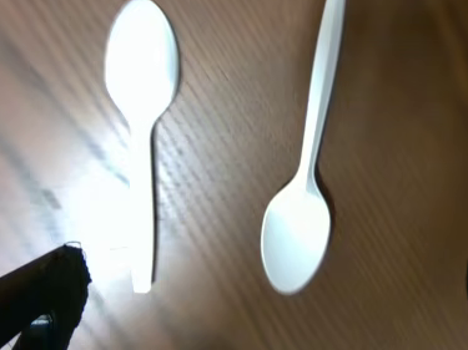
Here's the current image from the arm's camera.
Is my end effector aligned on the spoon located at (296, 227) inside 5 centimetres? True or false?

False

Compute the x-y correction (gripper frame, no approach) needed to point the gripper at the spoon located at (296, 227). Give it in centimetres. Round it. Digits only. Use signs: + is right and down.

[1, 8]

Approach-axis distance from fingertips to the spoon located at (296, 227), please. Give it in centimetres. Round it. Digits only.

11

